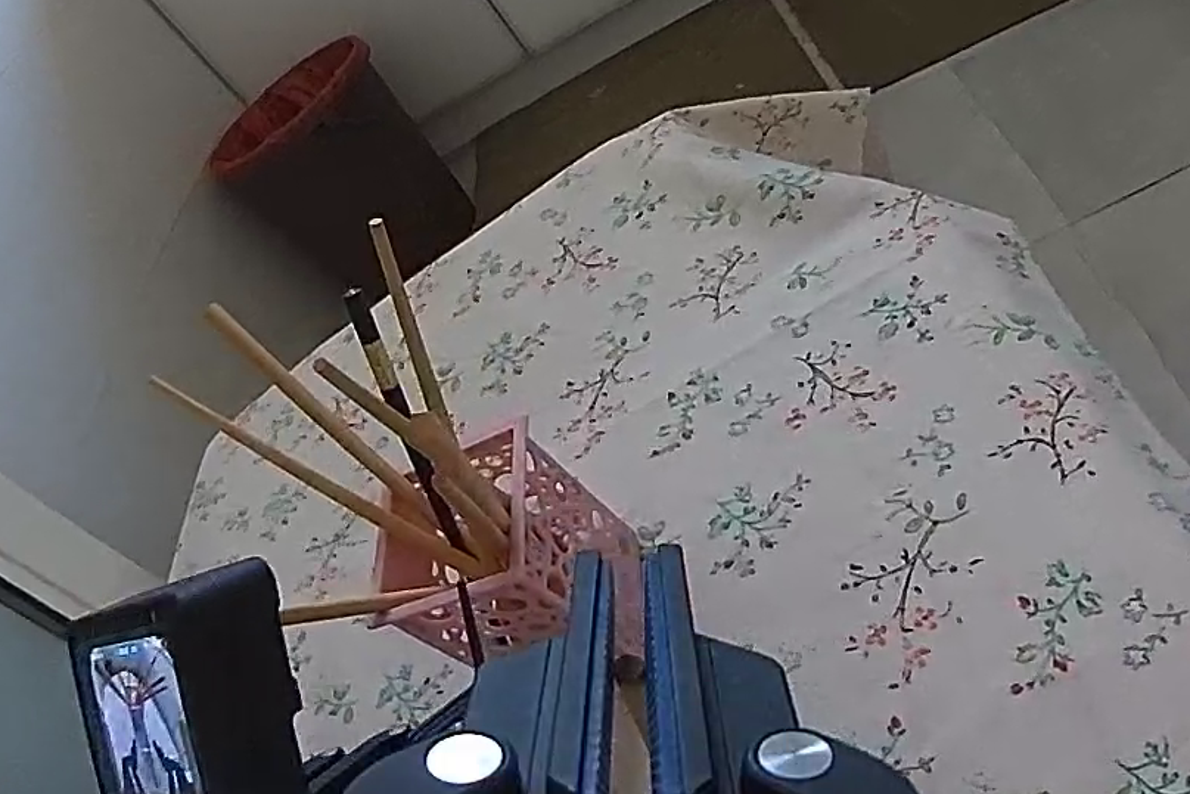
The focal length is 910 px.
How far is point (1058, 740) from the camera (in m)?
0.276
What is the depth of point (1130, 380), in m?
0.615
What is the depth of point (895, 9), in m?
1.049
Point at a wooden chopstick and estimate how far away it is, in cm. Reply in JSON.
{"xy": [435, 545], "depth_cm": 37.1}
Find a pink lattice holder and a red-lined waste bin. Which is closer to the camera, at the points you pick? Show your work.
Pink lattice holder: at (516, 605), depth ≈ 33.9 cm
Red-lined waste bin: at (329, 152), depth ≈ 104.0 cm
Compare the depths: 33.9 < 104.0
Closer: pink lattice holder
